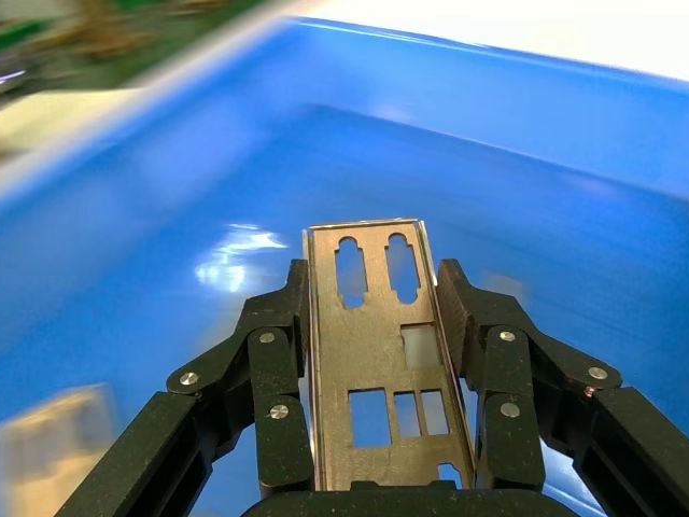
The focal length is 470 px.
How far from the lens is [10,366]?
0.254m

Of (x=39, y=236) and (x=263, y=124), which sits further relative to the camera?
(x=263, y=124)

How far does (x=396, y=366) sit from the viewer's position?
0.146m

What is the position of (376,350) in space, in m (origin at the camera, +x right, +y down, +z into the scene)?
(0.010, 0.029, 0.150)

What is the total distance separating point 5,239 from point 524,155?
33.4 centimetres

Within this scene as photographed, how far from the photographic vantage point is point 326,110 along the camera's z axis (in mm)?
397

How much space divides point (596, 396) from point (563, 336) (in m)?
0.142

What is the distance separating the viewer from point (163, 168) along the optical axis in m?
0.321

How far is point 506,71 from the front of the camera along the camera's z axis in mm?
315

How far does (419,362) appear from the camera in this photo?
0.147 m

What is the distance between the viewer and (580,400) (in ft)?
0.338

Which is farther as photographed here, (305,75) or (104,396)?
(305,75)

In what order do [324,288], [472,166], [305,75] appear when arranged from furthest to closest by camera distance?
[305,75] → [472,166] → [324,288]

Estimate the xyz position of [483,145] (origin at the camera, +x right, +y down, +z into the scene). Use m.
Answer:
(0.104, -0.084, 0.351)

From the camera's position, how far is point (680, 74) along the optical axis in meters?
0.403

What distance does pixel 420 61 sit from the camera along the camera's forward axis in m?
0.342

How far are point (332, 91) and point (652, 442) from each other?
0.364 m

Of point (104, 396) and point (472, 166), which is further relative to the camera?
point (472, 166)

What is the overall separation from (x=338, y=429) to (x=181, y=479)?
5.4 cm

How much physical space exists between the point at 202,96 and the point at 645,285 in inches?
11.91

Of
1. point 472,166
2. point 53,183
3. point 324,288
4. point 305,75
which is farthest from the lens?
point 305,75

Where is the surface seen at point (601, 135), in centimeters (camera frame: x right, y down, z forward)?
(17.0, -8.2, 31.0)

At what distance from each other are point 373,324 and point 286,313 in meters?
0.036
